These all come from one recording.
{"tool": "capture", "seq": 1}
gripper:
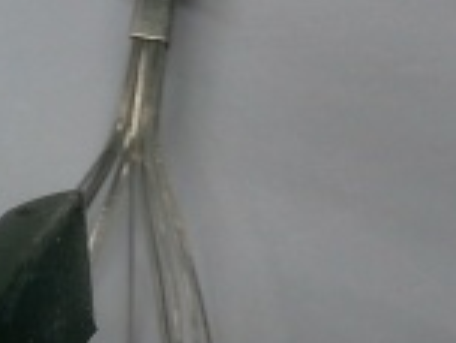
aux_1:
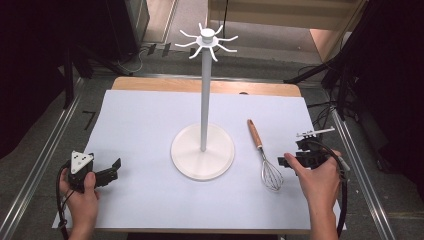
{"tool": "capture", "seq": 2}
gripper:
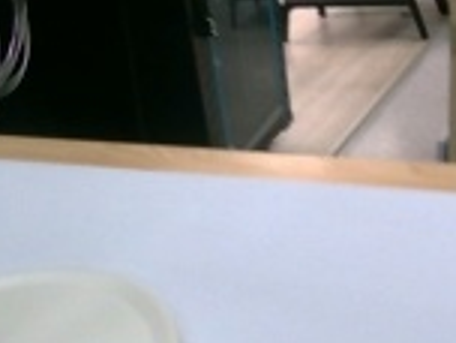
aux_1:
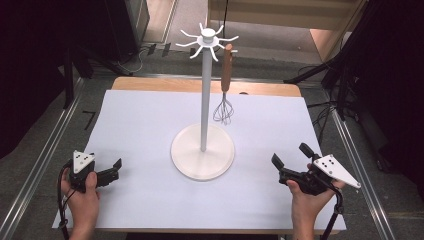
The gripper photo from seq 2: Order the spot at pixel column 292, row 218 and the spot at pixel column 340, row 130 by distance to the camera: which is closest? the spot at pixel column 292, row 218
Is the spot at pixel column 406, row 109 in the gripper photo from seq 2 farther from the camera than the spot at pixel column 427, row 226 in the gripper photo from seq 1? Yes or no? yes
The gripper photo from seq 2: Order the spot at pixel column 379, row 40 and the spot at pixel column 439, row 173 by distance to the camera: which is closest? the spot at pixel column 439, row 173
